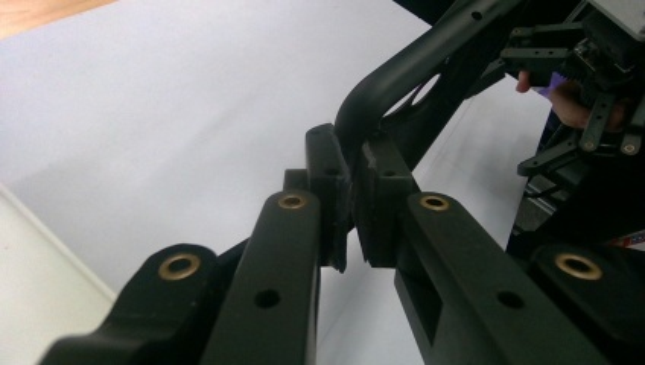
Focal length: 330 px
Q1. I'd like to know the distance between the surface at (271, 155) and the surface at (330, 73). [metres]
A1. 0.153

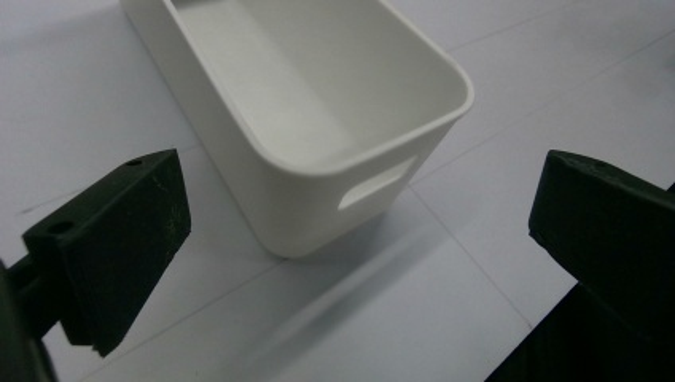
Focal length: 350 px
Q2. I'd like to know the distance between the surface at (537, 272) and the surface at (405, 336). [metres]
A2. 0.098

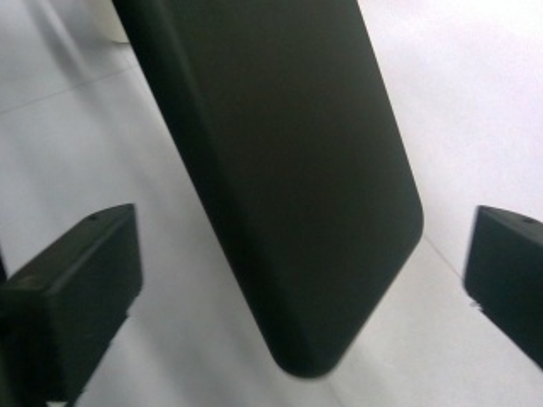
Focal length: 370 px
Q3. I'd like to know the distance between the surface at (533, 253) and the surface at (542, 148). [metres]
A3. 0.221

